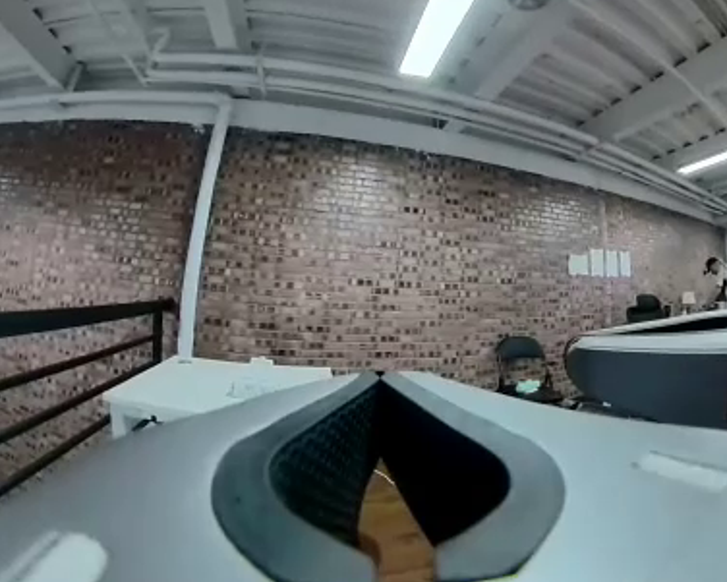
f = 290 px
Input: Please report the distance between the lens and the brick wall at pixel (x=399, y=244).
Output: around 222.7 centimeters
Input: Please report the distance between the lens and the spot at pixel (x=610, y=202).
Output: around 271.5 centimeters
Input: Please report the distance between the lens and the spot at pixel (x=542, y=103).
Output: around 214.4 centimeters
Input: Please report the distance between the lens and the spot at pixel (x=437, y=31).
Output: around 99.6 centimeters
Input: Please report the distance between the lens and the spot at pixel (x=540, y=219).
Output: around 249.3 centimeters
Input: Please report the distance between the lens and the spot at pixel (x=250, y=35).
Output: around 156.7 centimeters
